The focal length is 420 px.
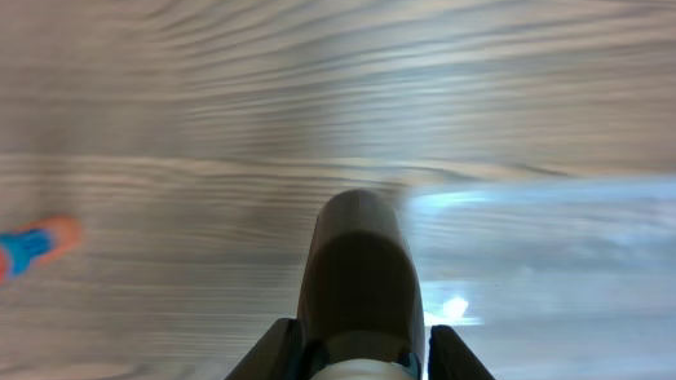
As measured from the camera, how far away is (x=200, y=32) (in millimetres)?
294

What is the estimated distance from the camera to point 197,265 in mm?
319

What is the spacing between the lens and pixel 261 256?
318mm

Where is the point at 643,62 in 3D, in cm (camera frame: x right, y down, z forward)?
(22.8, -9.5, 29.8)

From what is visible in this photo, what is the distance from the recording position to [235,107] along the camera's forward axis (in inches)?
11.87

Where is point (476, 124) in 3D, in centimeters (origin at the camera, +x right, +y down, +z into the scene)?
(10.2, -4.8, 30.4)

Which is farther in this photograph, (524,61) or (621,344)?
(621,344)

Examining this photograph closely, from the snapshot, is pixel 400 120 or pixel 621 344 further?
pixel 621 344

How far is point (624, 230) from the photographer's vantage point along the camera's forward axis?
12.50 inches

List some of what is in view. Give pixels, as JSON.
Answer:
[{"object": "dark bottle", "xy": [358, 277]}]

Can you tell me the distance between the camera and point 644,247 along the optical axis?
1.050 feet

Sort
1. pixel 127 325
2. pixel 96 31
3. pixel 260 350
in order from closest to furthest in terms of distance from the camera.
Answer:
pixel 260 350 < pixel 96 31 < pixel 127 325

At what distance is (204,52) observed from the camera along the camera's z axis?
0.970 ft

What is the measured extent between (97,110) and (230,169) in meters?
0.099

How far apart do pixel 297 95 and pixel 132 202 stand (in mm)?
143

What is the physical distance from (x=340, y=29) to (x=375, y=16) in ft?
0.085

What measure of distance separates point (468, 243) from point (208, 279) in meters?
0.199

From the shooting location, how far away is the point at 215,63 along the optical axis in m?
0.297
